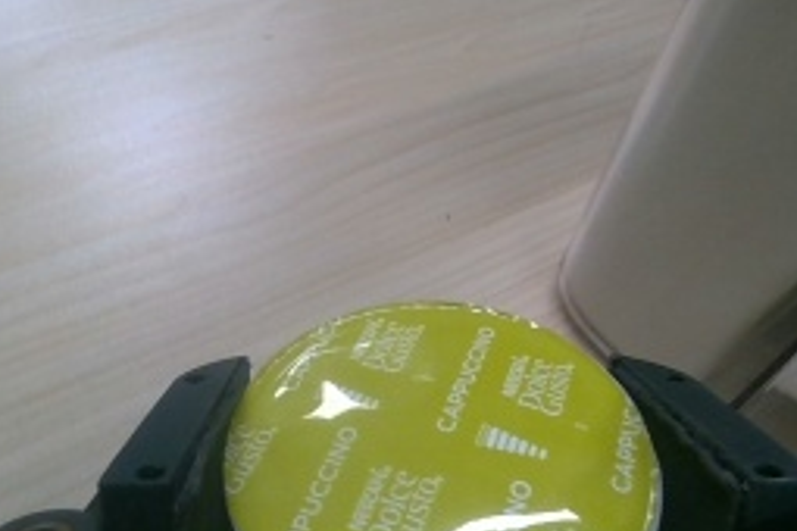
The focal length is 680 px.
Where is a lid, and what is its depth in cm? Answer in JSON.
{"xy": [442, 482], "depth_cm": 7.6}
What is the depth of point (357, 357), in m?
0.088
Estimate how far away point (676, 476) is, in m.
0.081
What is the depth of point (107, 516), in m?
0.068
